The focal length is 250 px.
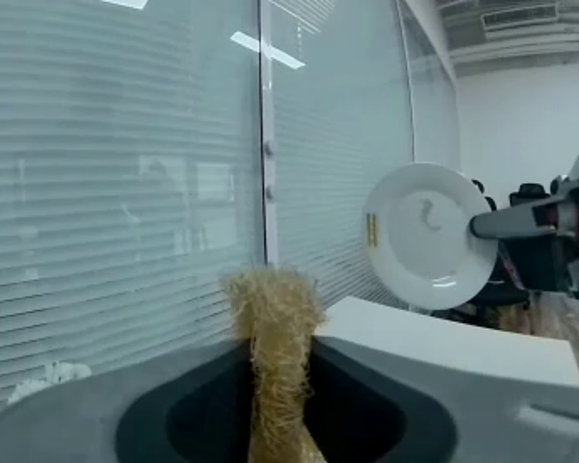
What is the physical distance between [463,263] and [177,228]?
42.6cm

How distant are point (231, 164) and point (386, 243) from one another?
1.161 feet

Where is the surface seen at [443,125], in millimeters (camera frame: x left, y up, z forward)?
(-1399, 941, 1983)

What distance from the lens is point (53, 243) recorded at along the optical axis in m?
0.28

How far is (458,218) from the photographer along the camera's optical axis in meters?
0.25

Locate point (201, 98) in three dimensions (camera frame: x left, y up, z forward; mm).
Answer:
(165, 248, 422)

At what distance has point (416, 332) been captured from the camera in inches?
21.12

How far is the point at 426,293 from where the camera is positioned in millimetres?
247

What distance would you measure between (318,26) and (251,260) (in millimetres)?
715

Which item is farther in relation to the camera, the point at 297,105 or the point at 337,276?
the point at 337,276

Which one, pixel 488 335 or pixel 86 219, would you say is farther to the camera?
pixel 488 335

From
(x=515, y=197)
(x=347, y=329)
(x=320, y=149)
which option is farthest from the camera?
(x=515, y=197)

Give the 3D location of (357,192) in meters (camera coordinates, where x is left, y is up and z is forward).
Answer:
(-0.236, 0.133, 0.853)

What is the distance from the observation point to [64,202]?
28.6 cm

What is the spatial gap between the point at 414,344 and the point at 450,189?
0.39m

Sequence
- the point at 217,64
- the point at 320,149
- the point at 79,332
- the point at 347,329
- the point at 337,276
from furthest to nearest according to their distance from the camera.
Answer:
1. the point at 337,276
2. the point at 320,149
3. the point at 347,329
4. the point at 217,64
5. the point at 79,332

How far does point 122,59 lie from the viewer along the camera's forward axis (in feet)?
1.01

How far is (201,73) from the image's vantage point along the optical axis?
413 mm

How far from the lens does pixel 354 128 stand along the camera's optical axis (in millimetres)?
813

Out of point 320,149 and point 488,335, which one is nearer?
point 488,335

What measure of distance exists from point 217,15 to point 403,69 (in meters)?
1.18

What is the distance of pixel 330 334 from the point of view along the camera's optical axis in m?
0.56

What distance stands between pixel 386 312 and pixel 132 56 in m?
0.79
